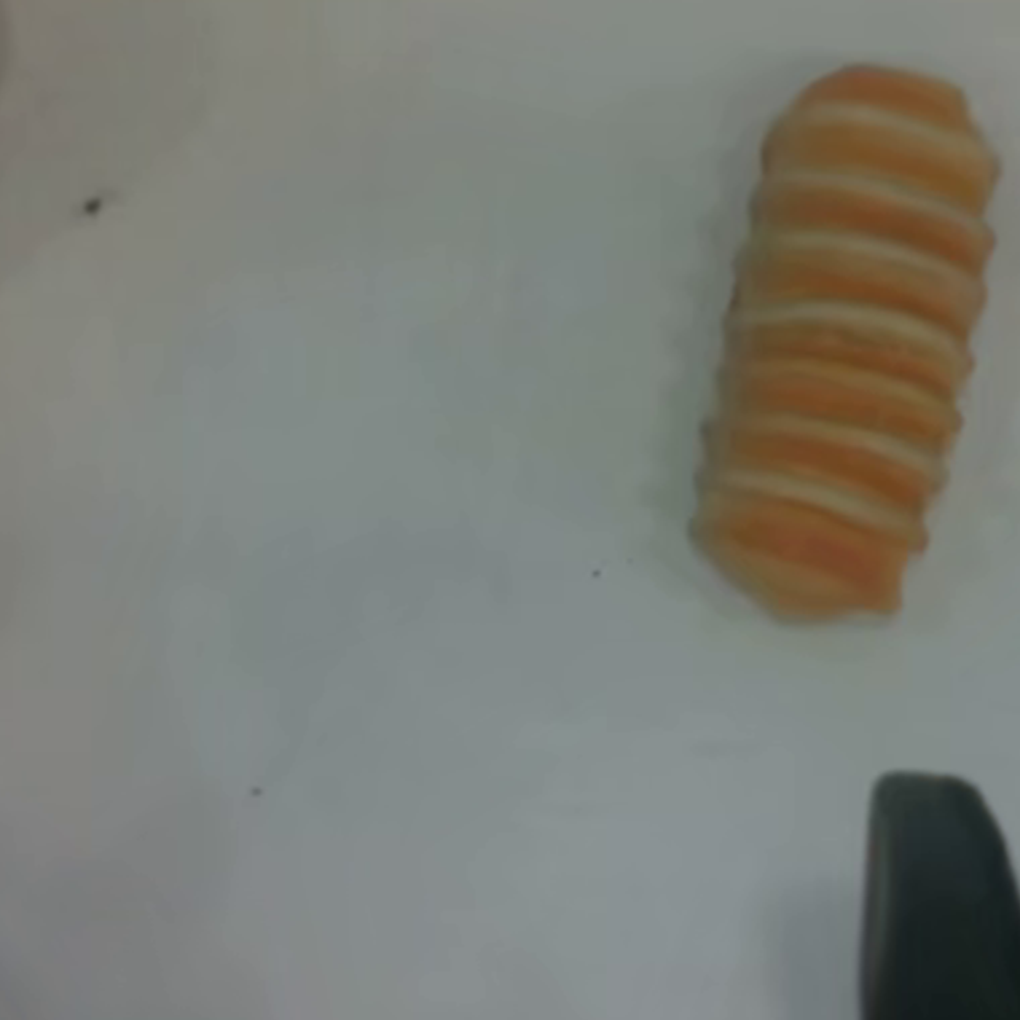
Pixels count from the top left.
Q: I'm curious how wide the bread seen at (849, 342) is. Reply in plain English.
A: roughly 6.2 centimetres
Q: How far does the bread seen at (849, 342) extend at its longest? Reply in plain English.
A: It's about 14.4 centimetres long.
